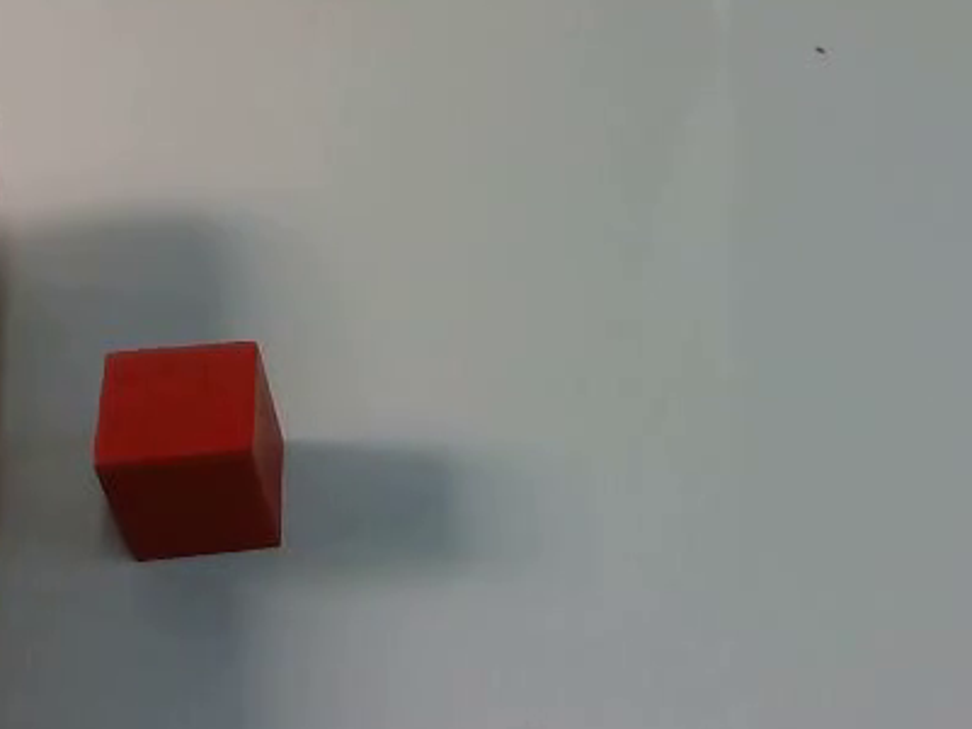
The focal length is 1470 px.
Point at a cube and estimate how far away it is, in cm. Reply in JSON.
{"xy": [190, 449], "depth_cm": 45.6}
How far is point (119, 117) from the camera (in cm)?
65.5
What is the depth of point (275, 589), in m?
0.48
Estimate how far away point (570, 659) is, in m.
0.46
